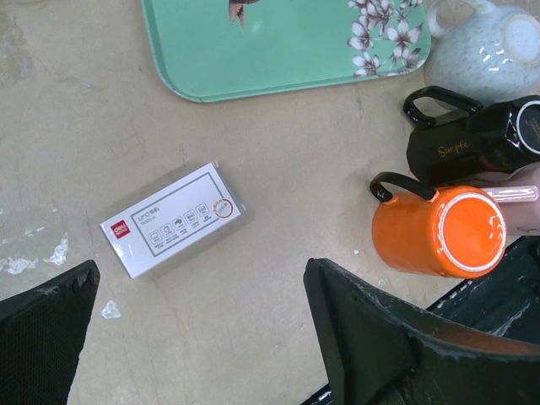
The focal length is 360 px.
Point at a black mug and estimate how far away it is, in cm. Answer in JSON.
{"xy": [472, 143], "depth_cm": 32.5}
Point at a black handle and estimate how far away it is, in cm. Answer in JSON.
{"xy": [432, 92], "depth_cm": 35.4}
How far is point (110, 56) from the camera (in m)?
0.349
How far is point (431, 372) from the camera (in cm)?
7.0
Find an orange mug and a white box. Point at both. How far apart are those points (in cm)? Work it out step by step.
Orange mug: pixel (437, 227), depth ≈ 30.9 cm
White box: pixel (191, 208), depth ≈ 31.8 cm
Gap in the image plane ≈ 21.2 cm
Depth gap = 31.8 - 30.9 = 0.9 cm
Distance = √(gap in the image plane² + depth gap²) = √(21.2² + 0.9²) = 21.2 cm
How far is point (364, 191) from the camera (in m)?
0.391
